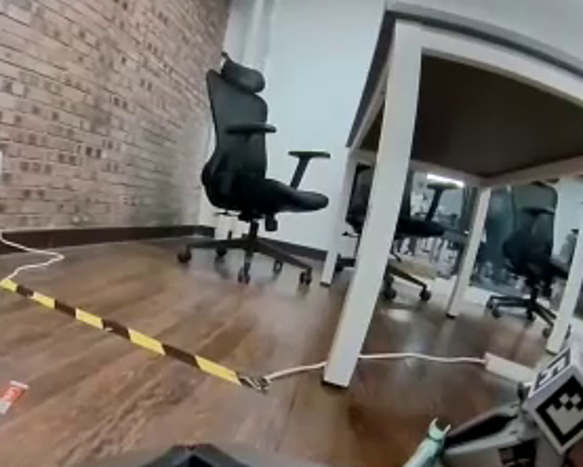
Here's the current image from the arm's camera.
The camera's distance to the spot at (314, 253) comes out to 2594mm.
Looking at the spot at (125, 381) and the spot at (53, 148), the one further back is the spot at (53, 148).
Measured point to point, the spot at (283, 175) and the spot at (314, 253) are 663mm apart.
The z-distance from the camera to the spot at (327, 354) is 785mm.
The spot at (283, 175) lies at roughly 2598mm from the camera.
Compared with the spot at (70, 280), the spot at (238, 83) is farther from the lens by 892mm.
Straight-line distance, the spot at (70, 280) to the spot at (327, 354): 799mm.
